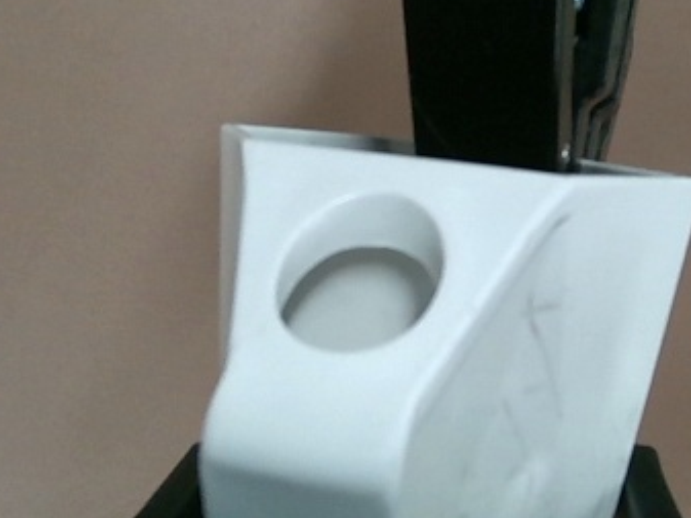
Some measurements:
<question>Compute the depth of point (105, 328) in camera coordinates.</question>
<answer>~511 millimeters</answer>
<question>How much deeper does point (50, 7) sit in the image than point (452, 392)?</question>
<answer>~379 millimeters</answer>
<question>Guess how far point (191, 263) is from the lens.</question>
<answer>~514 millimeters</answer>
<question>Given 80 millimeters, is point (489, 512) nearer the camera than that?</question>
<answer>no</answer>
